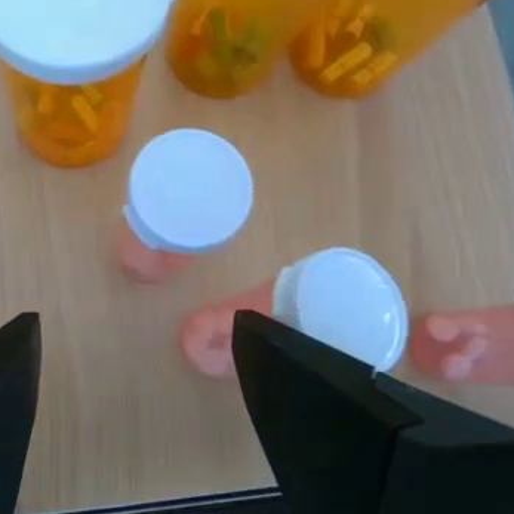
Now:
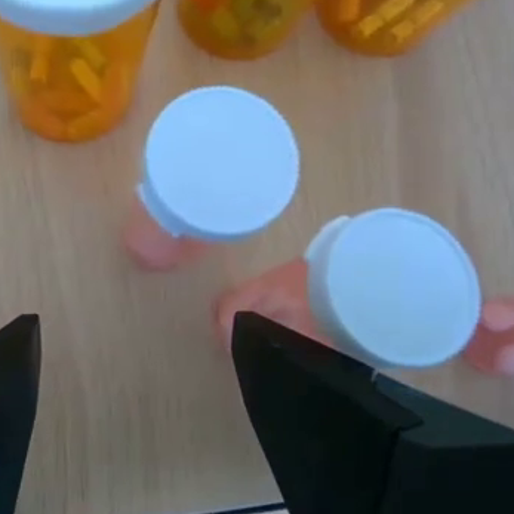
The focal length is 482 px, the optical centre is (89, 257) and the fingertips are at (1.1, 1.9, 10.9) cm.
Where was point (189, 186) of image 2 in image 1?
[165, 208]
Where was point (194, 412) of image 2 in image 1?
[174, 413]
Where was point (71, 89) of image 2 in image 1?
[73, 121]
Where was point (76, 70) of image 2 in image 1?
[76, 105]
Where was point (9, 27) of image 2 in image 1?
[22, 76]
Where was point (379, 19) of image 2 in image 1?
[341, 68]
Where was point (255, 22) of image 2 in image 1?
[234, 68]
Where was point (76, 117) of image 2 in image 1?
[76, 146]
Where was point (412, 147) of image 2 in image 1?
[371, 180]
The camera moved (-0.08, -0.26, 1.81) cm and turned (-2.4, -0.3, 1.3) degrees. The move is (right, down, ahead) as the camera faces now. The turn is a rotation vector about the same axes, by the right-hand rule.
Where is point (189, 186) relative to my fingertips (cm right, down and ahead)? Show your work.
Same point in image 1: (165, 208)
Lens distortion: small
Corrected for the turn = (165, 208) rotated by (2.4, 0.3, -1.3) degrees = (167, 186)
Disparity in x = 167 − 189 = -22 px
Pixels from centre = 167 − 89 = 78 px
Depth = (focal length × move right − pixels from centre × move ahead) / disparity = (482 × (-0.08) − 78 × 1.81) / (-22) = (-38.56 − 141.18) / (-22) = -179.74 / (-22) = 8.2 cm
Right of the camera = (x − centre x) × depth / focal length = (189 − 89) × 8.2 / 482 = 1.7 cm
Down from the camera = (y − centre y) × depth / focal length = (186 − 257) × 8.2 / 482 = -1.2 cm
Offset = (right, down, depth) − fingertips = (1.7, -1.2, 8.2) − (1.1, 1.9, 10.9) = (0.6, -3.1, -2.7) cm
Would the fingertips close on that exact spot? no
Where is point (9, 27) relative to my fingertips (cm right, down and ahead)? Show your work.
Same point in image 1: (22, 76)
Lens distortion: small
Corrected for the turn = (22, 76) rotated by (2.4, 0.3, -1.3) degrees = (19, 54)
Disparity in y = 54 − 27 = 27 px
Pixels from centre = 54 − 257 = -203 px
Depth = (focal length × move down − pixels from centre × move ahead) / disparity = (482 × (-0.26) − (-203) × 1.81) / 27 = (-125.32 − (-367.43)) / 27 = 242.11 / 27 = 9.0 cm
Right of the camera = (x − centre x) × depth / focal length = (9 − 89) × 9.0 / 482 = -1.5 cm
Down from the camera = (y − centre y) × depth / focal length = (27 − 257) × 9.0 / 482 = -4.3 cm
Offset = (right, down, depth) − fingertips = (-1.5, -4.3, 9.0) − (1.1, 1.9, 10.9) = (-2.6, -6.2, -1.9) cm
Would the fingertips close on that exact spot? no
